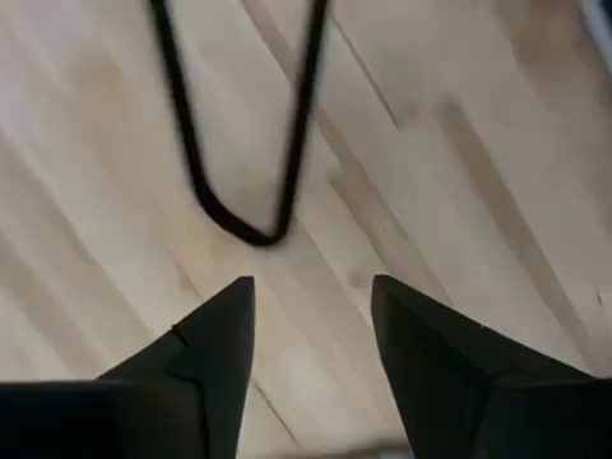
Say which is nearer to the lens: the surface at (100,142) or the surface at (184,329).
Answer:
surface at (184,329)
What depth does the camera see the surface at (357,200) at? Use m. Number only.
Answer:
0.283
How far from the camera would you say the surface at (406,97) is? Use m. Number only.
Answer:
0.273
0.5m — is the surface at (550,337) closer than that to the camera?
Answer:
Yep.
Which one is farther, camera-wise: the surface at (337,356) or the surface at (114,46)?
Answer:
surface at (337,356)
